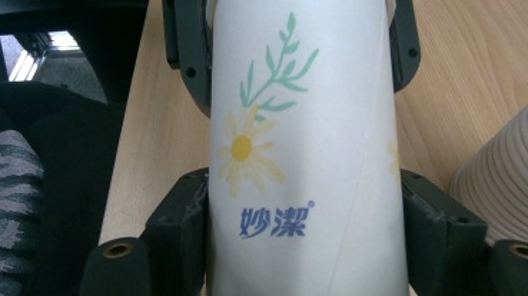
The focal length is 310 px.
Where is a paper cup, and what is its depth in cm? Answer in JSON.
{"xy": [306, 263], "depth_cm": 6.6}
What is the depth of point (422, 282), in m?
0.075
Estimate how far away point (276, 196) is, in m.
0.068
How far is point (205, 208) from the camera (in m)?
0.081
